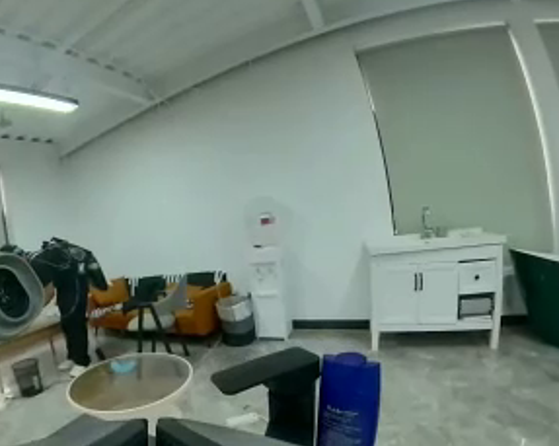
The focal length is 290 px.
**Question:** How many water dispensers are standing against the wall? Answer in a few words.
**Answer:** Just one

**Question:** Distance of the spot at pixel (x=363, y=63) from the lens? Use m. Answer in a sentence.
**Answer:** I'd estimate 2.63 m.

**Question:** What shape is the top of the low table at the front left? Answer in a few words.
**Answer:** Round

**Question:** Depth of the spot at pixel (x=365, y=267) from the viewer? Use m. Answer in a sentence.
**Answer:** It's 2.61 m away.

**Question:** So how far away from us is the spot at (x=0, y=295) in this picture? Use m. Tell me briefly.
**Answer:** Approximately 0.14 m.

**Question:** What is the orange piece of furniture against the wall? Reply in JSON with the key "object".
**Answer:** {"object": "sofa"}

